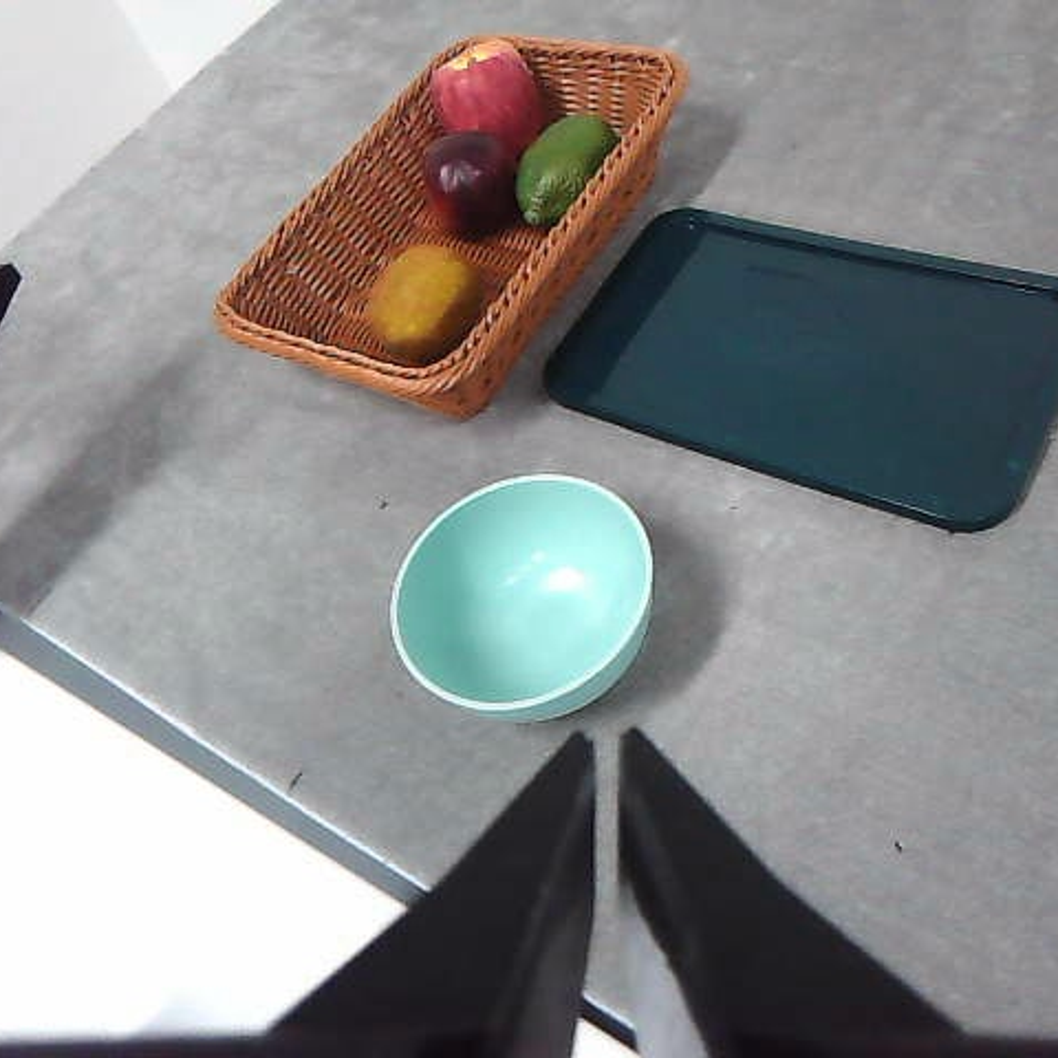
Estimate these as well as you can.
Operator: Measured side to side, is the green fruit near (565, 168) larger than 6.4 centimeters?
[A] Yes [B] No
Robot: [B] No
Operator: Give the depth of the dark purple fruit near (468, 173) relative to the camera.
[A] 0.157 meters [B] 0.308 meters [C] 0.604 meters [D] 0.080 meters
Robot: [C] 0.604 meters
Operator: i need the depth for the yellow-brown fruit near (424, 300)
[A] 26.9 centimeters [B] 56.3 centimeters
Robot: [B] 56.3 centimeters
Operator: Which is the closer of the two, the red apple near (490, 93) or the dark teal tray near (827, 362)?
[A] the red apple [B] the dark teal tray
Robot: [B] the dark teal tray
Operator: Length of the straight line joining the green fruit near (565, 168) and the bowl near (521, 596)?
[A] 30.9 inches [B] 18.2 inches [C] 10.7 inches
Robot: [C] 10.7 inches
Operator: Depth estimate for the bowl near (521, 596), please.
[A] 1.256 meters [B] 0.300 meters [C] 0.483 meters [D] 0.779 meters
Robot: [C] 0.483 meters
